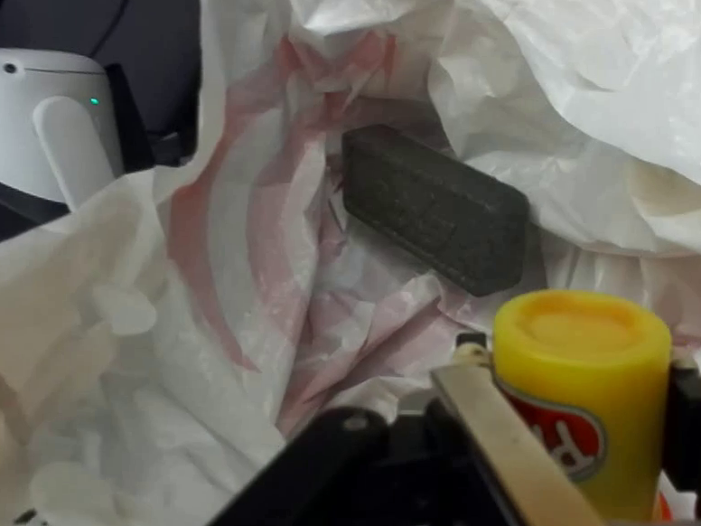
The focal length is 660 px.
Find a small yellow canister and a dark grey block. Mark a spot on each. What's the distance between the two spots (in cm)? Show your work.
Small yellow canister: pixel (587, 406), depth ≈ 13.1 cm
Dark grey block: pixel (434, 211), depth ≈ 33.1 cm
Offset across the image ≈ 6.9 cm
Depth offset = 33.1 - 13.1 = 20.0 cm
Straight-line distance = √(offset across the image² + depth offset²) = √(6.9² + 20.0²) = 21.2 cm
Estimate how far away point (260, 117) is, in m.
0.361
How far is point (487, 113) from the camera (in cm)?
30.9
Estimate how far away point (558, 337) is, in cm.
14.3
